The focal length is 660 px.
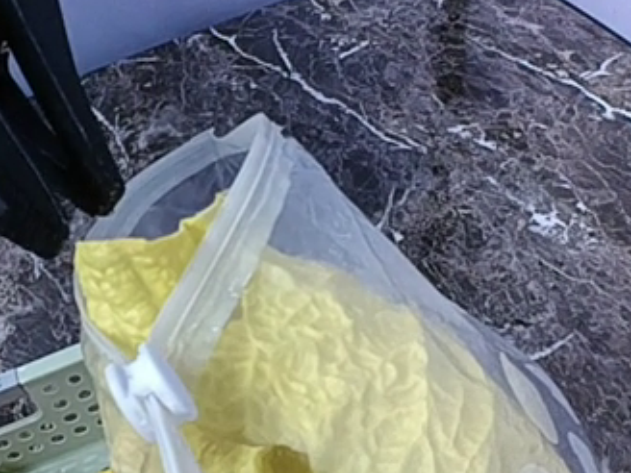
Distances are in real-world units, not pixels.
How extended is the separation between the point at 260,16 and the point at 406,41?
16.5 centimetres

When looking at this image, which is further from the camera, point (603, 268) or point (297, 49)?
point (297, 49)

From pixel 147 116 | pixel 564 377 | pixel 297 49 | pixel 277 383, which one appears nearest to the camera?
pixel 277 383

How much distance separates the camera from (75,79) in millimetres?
144

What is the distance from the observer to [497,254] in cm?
45.1

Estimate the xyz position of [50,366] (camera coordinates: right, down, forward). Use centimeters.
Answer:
(-13.5, 6.9, 31.6)

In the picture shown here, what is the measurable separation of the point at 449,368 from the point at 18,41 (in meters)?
0.123

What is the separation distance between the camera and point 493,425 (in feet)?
0.448

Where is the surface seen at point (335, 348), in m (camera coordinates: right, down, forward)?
(0.004, 0.022, 0.132)

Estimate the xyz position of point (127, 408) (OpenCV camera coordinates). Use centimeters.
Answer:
(-2.9, 2.8, 10.1)

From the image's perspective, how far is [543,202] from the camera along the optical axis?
47.9 cm

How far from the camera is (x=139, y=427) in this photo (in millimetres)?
98

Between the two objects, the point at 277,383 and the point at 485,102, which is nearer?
the point at 277,383

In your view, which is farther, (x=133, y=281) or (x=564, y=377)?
(x=564, y=377)

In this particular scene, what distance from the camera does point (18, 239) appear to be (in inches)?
5.71

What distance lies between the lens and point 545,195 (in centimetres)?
48.4

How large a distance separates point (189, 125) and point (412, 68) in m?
0.213

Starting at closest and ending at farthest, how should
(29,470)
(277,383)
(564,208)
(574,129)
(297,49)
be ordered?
(277,383) < (29,470) < (564,208) < (574,129) < (297,49)

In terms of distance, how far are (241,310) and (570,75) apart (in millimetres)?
539

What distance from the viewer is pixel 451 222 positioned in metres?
0.474

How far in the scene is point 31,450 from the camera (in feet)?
1.138

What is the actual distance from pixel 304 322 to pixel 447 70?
50.6 centimetres

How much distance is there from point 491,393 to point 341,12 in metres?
0.593
